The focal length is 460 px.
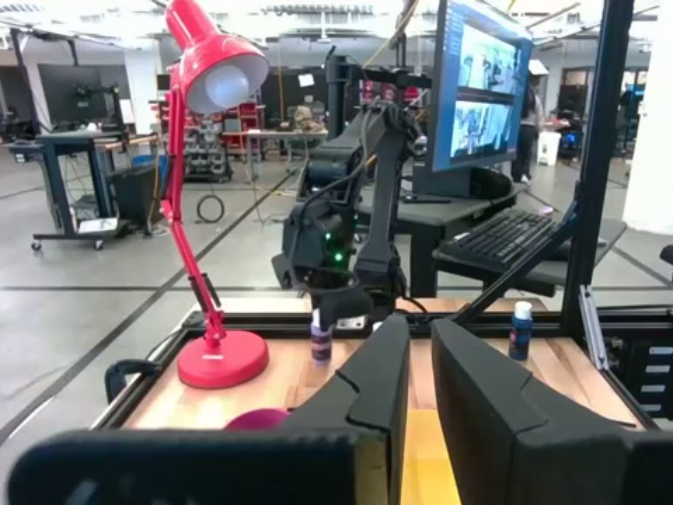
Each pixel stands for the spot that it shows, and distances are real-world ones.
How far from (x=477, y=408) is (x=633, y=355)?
0.827 m

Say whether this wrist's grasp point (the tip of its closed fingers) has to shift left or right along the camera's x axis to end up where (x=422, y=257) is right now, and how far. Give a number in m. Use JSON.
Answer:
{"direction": "right", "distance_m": 0.187}

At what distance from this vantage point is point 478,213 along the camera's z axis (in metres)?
1.166

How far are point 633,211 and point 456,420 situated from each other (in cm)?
402.1

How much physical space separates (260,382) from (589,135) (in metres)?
0.564

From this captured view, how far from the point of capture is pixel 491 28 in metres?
0.995

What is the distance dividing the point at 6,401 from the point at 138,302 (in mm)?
758

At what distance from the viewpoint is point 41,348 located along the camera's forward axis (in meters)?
2.114

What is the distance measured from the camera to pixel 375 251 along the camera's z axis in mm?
704

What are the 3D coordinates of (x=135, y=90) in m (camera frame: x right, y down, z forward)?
(-1.865, -1.511, 4.412)

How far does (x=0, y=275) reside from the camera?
2810 millimetres

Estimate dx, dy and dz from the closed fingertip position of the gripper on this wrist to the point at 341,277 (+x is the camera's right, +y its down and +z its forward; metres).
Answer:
(-0.013, 0.011, 0.474)

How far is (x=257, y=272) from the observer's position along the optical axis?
2746 mm

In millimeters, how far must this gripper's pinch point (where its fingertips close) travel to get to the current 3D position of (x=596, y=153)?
632

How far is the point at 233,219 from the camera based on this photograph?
3559 mm

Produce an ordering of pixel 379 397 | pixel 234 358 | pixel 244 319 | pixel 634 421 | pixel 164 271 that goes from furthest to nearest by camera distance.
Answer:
pixel 164 271 > pixel 244 319 > pixel 234 358 > pixel 634 421 > pixel 379 397

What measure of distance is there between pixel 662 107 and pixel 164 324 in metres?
3.526

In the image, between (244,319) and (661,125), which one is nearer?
(244,319)

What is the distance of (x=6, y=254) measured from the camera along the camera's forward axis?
121.54 inches

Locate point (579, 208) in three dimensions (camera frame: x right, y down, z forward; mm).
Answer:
(363, -66, 645)

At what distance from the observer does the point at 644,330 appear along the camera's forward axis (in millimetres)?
706

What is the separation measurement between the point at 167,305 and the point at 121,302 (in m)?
0.248

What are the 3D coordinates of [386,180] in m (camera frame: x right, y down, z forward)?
(0.076, -0.108, 0.678)

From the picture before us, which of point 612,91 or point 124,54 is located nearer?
point 612,91

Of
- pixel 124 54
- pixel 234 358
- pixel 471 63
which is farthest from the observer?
pixel 124 54

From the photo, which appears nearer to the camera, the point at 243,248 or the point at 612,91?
the point at 612,91

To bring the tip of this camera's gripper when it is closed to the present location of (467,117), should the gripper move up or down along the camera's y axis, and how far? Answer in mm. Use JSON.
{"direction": "up", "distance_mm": 326}
